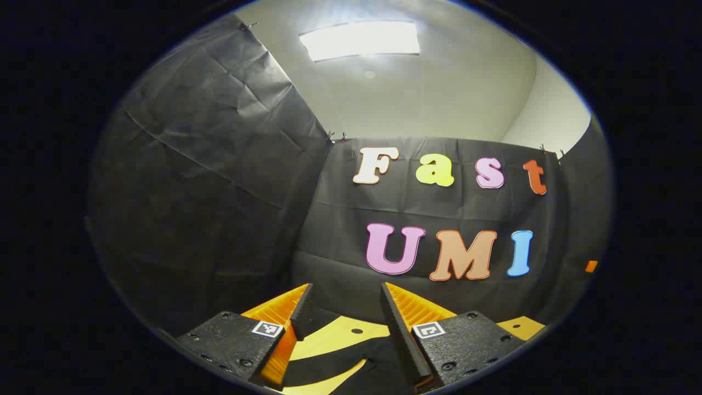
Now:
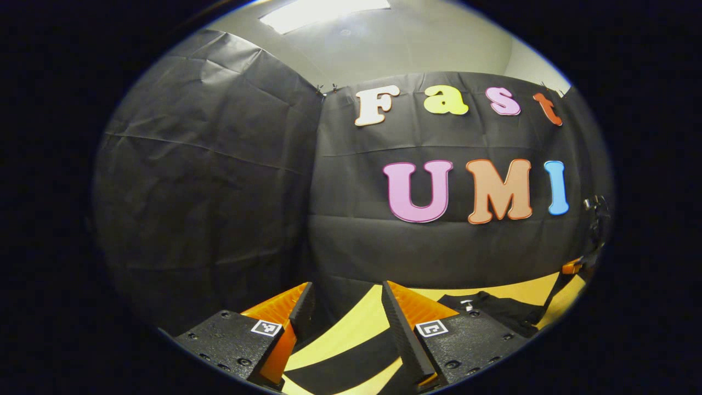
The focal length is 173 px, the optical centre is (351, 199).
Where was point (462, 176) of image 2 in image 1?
[431, 242]
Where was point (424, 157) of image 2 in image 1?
[403, 222]
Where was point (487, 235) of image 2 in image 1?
[444, 290]
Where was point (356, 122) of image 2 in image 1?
[354, 178]
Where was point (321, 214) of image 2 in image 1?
[306, 252]
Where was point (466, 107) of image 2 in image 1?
[452, 179]
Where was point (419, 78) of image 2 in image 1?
[420, 143]
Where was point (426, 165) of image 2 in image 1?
[403, 230]
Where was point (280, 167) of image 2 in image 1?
[282, 206]
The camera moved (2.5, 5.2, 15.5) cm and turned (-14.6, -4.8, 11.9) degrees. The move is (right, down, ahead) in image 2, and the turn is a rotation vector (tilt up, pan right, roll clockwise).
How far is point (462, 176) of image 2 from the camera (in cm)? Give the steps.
In image 1: (431, 242)
Lens distortion: too large to triangulate
Depth ≈ 62.5 cm
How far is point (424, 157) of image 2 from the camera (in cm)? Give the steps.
In image 1: (403, 222)
Lens distortion: too large to triangulate
Depth ≈ 72.6 cm
